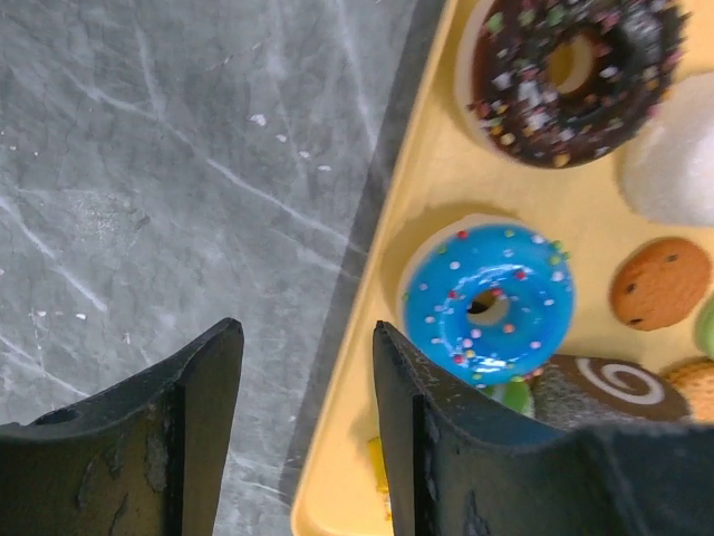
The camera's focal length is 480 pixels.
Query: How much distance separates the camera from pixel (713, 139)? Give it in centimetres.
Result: 16.8 centimetres or so.
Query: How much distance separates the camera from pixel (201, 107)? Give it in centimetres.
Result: 16.9 centimetres or so.
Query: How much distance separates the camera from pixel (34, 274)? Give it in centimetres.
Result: 18.4 centimetres or so.
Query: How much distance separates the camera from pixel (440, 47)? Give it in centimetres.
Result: 16.1 centimetres or so.
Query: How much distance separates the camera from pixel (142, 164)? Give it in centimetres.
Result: 17.4 centimetres or so.
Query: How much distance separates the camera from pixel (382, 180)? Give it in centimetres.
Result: 18.8 centimetres or so.
